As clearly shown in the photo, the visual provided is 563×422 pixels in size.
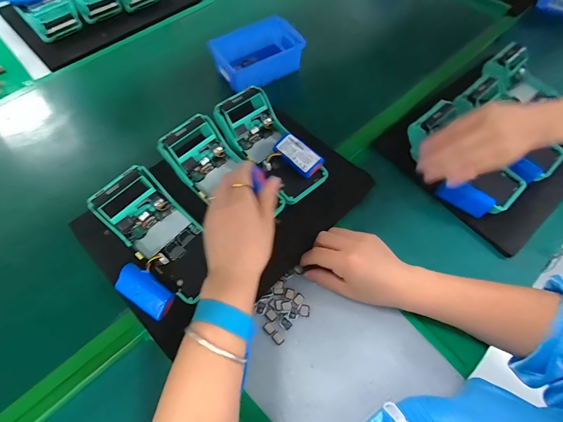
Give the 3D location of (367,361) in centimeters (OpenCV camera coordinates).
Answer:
(10.0, 17.4, 35.1)

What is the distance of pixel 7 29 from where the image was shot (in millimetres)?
611

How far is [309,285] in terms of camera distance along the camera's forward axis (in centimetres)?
38.4

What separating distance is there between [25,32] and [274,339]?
0.753 meters

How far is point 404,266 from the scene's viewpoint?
36.2 centimetres

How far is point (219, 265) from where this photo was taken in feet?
1.017

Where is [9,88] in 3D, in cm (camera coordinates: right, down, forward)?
(-49.6, -22.4, 55.3)

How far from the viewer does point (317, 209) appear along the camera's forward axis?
440 millimetres

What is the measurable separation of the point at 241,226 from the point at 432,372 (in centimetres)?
26.9

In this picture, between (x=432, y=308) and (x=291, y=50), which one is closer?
(x=432, y=308)

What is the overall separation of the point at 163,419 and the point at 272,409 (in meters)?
0.134

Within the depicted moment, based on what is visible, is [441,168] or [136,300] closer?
[136,300]

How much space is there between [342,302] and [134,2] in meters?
0.718

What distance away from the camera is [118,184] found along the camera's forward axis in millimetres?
353

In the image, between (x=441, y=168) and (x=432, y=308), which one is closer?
(x=432, y=308)

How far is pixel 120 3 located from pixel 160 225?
521 mm

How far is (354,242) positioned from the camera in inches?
14.24

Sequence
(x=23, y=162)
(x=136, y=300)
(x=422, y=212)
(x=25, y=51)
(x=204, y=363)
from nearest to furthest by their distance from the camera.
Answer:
1. (x=204, y=363)
2. (x=136, y=300)
3. (x=422, y=212)
4. (x=23, y=162)
5. (x=25, y=51)

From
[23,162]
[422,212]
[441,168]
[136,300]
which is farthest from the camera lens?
[23,162]

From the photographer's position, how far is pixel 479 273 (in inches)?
16.62

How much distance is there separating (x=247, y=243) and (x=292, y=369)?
15.9 centimetres

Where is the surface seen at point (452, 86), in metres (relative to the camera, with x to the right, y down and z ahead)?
(0.330, -0.240, 0.586)

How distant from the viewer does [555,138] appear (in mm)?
373
